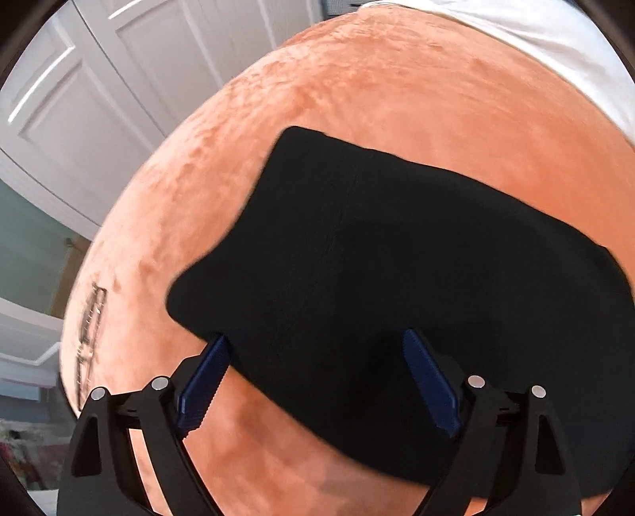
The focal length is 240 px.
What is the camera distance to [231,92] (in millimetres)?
254

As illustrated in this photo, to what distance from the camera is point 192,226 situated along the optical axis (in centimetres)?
18.5

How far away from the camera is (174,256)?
0.590ft

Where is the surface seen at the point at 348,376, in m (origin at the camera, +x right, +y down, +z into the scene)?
(0.016, 0.059, 0.124)

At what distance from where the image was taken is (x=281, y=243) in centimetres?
15.9

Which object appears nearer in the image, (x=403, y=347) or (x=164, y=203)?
(x=403, y=347)

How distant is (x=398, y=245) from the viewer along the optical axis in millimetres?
144

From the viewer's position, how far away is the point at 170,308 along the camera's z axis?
0.531ft

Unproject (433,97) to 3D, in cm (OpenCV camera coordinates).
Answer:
(12.6, -18.7, 20.2)

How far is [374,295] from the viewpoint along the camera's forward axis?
0.137 m

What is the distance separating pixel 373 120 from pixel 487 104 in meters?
0.165

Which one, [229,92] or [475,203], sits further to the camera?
[229,92]

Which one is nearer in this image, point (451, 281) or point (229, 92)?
point (451, 281)

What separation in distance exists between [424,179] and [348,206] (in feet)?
0.198

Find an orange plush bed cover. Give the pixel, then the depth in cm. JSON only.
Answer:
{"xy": [357, 99], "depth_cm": 20.8}

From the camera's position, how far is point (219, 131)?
22.2cm

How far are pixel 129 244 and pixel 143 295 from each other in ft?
0.223

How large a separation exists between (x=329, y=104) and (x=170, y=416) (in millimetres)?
267
